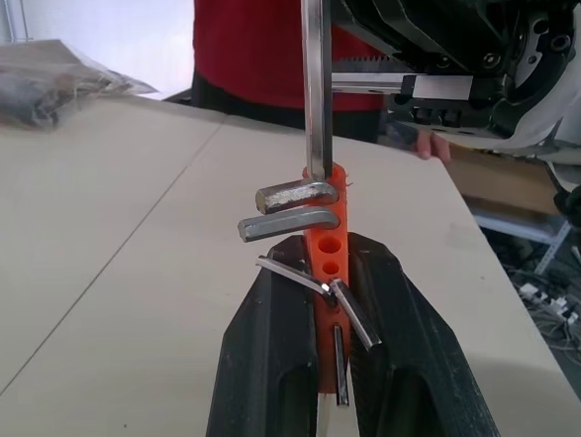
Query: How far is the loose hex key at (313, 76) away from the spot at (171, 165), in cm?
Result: 44.3 cm
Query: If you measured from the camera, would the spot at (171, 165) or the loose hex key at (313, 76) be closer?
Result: the loose hex key at (313, 76)
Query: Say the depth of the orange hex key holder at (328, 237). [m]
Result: 0.078 m
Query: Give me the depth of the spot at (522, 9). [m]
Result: 0.105 m
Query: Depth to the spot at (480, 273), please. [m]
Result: 0.408 m
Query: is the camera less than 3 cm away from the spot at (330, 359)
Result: nope
